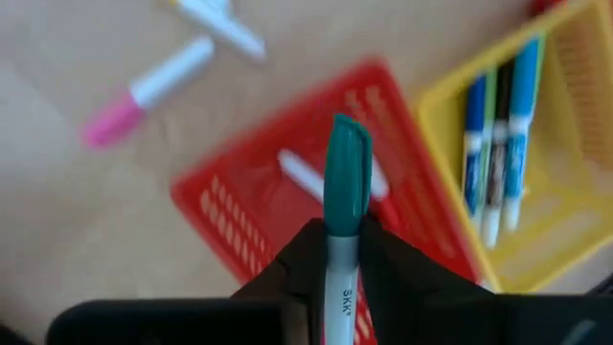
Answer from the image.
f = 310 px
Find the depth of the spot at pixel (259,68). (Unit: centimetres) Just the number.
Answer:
19.3
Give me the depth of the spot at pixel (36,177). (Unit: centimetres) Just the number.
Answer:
18.5
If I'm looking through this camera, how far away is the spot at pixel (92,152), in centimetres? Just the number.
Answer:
18.8
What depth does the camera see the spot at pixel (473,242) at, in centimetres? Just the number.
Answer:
19.6
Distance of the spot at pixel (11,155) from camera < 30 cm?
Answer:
yep
